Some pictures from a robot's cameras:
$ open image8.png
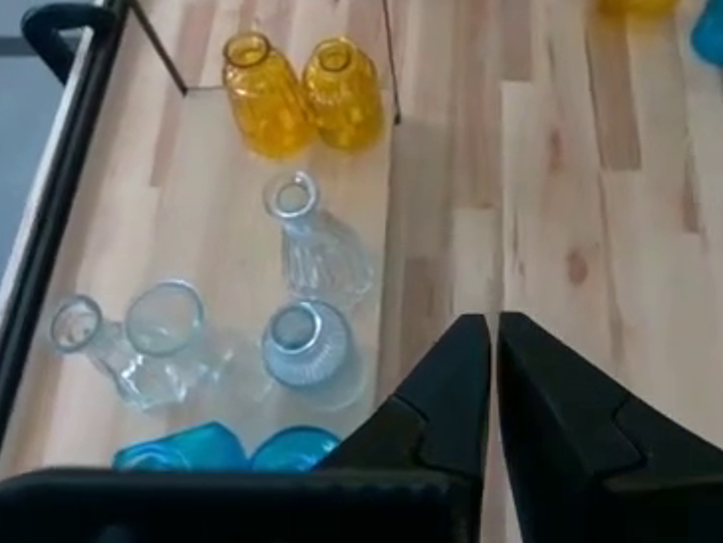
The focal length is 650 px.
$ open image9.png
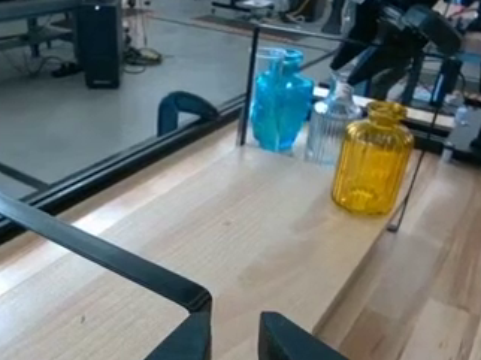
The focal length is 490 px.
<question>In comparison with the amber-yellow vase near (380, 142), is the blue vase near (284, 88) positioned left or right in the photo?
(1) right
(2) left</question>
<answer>2</answer>
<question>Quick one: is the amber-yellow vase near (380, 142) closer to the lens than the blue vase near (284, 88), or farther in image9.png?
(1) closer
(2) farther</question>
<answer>1</answer>
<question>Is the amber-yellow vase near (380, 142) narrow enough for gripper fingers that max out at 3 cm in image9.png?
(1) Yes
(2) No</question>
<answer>2</answer>
